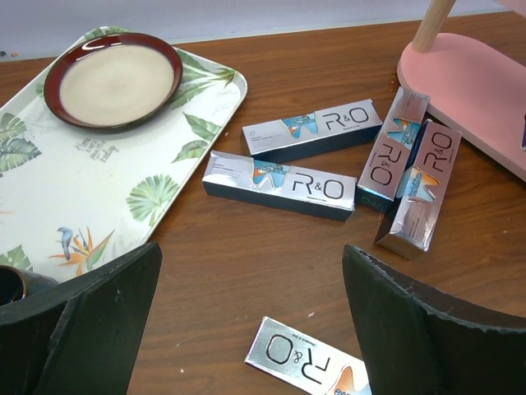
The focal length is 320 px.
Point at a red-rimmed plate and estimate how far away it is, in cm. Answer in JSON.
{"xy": [116, 80], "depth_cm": 49.1}
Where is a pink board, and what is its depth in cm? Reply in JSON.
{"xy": [475, 85], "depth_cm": 48.4}
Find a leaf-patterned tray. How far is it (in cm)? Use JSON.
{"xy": [86, 195], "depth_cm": 41.4}
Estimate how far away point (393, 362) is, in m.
0.092
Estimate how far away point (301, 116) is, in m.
0.439
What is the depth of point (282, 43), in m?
0.557
